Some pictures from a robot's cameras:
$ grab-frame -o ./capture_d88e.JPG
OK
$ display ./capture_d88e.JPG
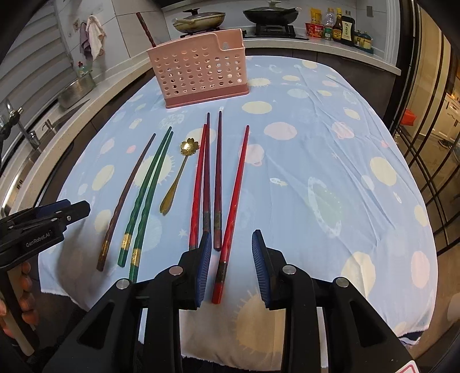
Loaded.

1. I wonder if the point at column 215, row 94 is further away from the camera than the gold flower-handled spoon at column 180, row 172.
Yep.
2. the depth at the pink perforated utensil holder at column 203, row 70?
27.9 cm.
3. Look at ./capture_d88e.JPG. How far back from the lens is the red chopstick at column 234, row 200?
19.0 cm.
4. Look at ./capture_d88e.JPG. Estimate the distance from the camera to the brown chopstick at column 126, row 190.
22.2 cm.
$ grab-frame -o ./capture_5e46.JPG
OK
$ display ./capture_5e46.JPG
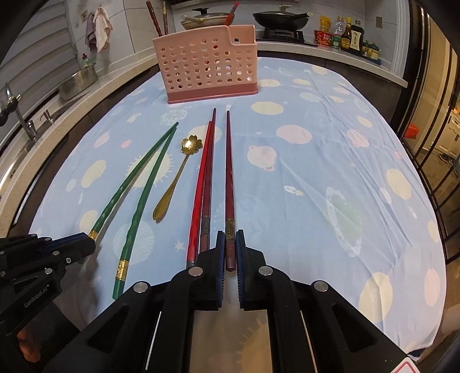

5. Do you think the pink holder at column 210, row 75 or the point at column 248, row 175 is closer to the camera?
The point at column 248, row 175.
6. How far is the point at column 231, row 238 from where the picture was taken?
13.4 cm.
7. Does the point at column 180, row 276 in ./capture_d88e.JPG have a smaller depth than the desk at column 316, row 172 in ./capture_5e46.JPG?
Yep.
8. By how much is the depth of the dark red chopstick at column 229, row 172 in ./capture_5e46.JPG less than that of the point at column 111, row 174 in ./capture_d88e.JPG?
6.3 cm.
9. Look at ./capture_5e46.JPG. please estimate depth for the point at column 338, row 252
12.6 cm.
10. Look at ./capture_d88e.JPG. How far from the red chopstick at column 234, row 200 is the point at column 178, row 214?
6.3 cm.
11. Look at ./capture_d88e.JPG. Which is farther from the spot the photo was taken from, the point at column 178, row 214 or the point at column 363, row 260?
The point at column 178, row 214.
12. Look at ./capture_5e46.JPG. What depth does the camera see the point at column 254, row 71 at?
27.6 cm.
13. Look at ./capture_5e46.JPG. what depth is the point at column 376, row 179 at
16.8 cm.
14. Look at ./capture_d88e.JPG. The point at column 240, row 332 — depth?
11.6 cm.
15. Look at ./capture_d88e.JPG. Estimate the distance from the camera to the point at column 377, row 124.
24.6 cm.
